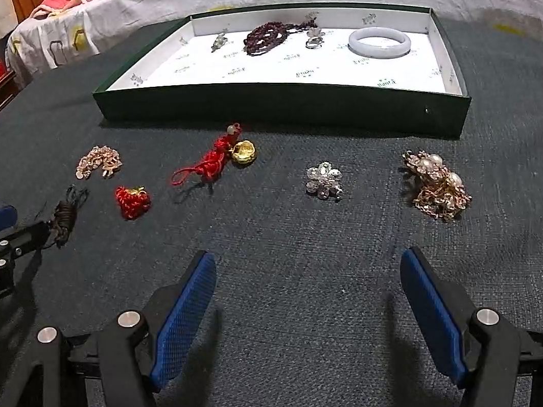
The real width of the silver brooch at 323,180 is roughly 18 millimetres.
